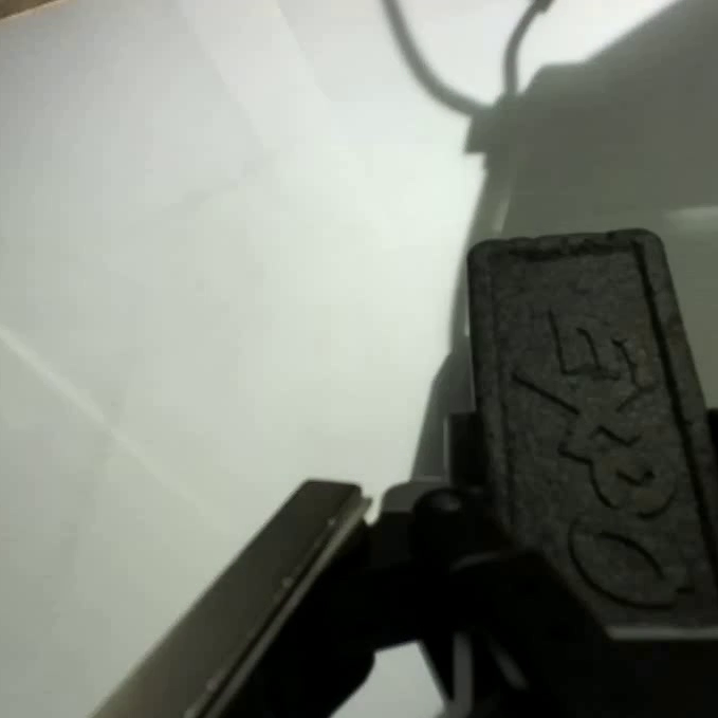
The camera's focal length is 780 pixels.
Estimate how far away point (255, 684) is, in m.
0.086
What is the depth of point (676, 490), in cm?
14.9
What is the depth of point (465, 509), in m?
0.121
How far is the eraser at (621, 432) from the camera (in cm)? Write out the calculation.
Real size ≈ 4.6 cm
Edge pixels: (486, 468), (705, 410)
Size in the image = √((705 − 486)² + (468 − 410)²) = 227 px
Depth = focal length × real size ÷ size in the image = 780 × 4.6 ÷ 227 = 15.8 cm
